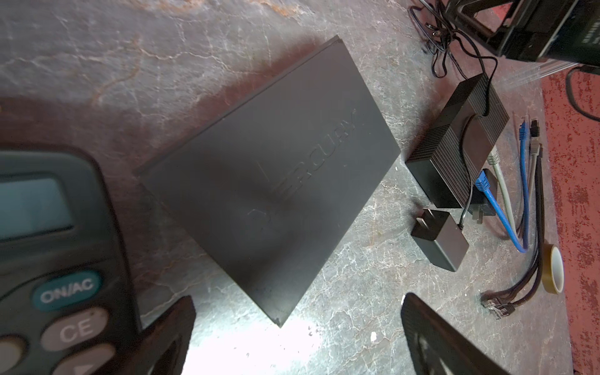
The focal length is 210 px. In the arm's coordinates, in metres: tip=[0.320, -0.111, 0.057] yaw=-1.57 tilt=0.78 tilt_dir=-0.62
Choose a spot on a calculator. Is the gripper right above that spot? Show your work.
Calculator: pixel (48, 243)
Going straight down, the gripper lands at: (273, 292)
Offset right in the image ≈ -0.086 m
Offset up in the image ≈ 0.030 m
Image right, in the arm's axes = (cos(yaw), sin(yaw)) = (cos(-1.57), sin(-1.57)) = (0.001, -1.000)
Image up, in the arm's axes = (-sin(yaw), cos(yaw)) = (1.000, 0.001)
Move = offset right × image right + offset up × image up = -0.086 × (0.001, -1.000) + 0.030 × (1.000, 0.001) = (0.030, 0.086) m
Target = tip + move = (0.320, -0.111) + (0.030, 0.086) = (0.350, -0.025) m
Length of the move = √(0.030² + 0.086²) = 0.091 m
Lined up (within 0.02 m)? 0.091 ≥ 0.02, so no
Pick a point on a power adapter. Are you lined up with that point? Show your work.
Power adapter: pixel (438, 240)
Going straight down, the gripper lands at: (273, 292)
Offset right in the image ≈ 0.167 m
Offset up in the image ≈ 0.017 m
Image right, in the arm's axes = (cos(yaw), sin(yaw)) = (cos(-1.57), sin(-1.57)) = (0.001, -1.000)
Image up, in the arm's axes = (-sin(yaw), cos(yaw)) = (1.000, 0.001)
Move = offset right × image right + offset up × image up = 0.167 × (0.001, -1.000) + 0.017 × (1.000, 0.001) = (0.017, -0.167) m
Target = tip + move = (0.320, -0.111) + (0.017, -0.167) = (0.337, -0.278) m
Length of the move = √(0.017² + (-0.167)²) = 0.168 m
Lined up (within 0.02 m)? 0.168 ≥ 0.02, so no
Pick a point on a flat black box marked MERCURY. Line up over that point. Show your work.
Flat black box marked MERCURY: pixel (276, 178)
Going straight down, the gripper lands at: (273, 292)
Offset right in the image ≈ 0.000 m
Offset up in the image ≈ 0.059 m
Image right, in the arm's axes = (cos(yaw), sin(yaw)) = (cos(-1.57), sin(-1.57)) = (0.001, -1.000)
Image up, in the arm's axes = (-sin(yaw), cos(yaw)) = (1.000, 0.001)
Move = offset right × image right + offset up × image up = 0.000 × (0.001, -1.000) + 0.059 × (1.000, 0.001) = (0.059, 0.000) m
Target = tip + move = (0.320, -0.111) + (0.059, 0.000) = (0.379, -0.111) m
Length of the move = √(0.059² + 0.000²) = 0.059 m
Lined up before the move (within 0.02 m)? 0.059 ≥ 0.02, so no
